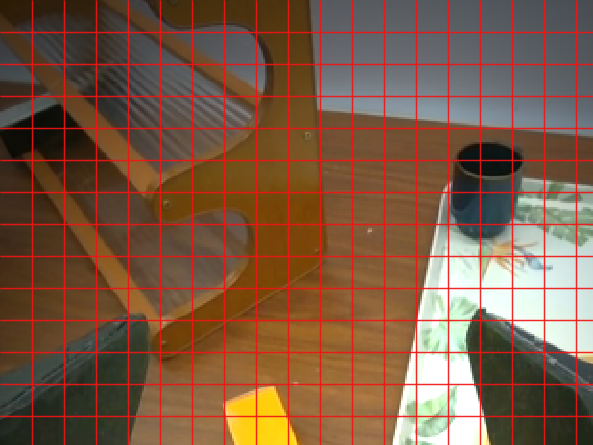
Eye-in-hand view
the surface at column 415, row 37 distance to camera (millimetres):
707
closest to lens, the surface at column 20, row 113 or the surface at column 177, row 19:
surface at column 177, row 19
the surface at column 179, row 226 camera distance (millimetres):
616
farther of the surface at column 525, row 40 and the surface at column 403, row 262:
surface at column 525, row 40
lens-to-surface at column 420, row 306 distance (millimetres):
485
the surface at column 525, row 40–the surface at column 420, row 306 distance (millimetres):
379
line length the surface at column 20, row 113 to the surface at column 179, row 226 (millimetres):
271
